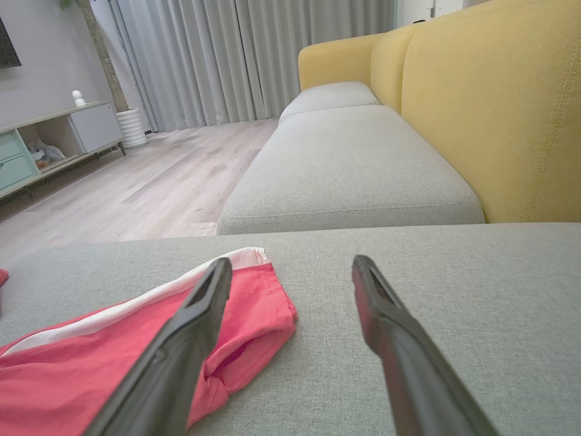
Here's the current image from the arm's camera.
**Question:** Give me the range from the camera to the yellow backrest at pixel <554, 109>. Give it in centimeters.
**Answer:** ~44.5 centimeters.

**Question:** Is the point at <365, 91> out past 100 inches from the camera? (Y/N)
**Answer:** N.

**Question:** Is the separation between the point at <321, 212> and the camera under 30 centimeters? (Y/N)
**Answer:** N.

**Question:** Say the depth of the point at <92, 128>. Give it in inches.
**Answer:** ~100.4 inches.

